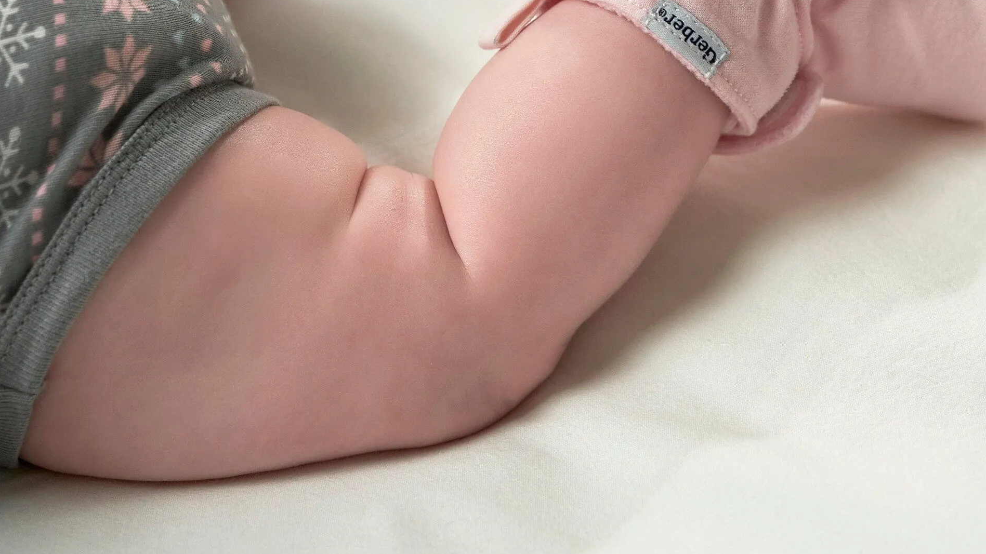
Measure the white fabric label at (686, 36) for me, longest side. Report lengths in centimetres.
2.2
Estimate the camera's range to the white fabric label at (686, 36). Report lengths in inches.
16.5
